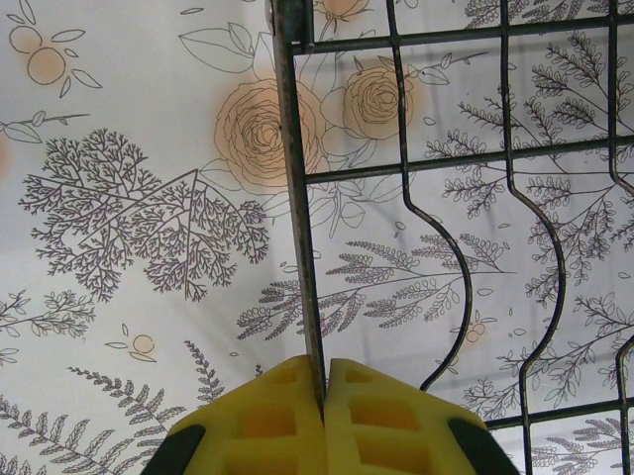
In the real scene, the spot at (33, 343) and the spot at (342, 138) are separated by 13.6 cm, point to point.
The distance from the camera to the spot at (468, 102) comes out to 14.5 cm.
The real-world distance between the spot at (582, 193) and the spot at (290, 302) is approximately 12.4 cm.
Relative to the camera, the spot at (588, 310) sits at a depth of 16.0 cm.
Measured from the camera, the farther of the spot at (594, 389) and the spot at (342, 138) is the spot at (594, 389).
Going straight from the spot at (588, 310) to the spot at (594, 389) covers 3.6 cm.
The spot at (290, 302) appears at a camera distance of 14.7 cm.
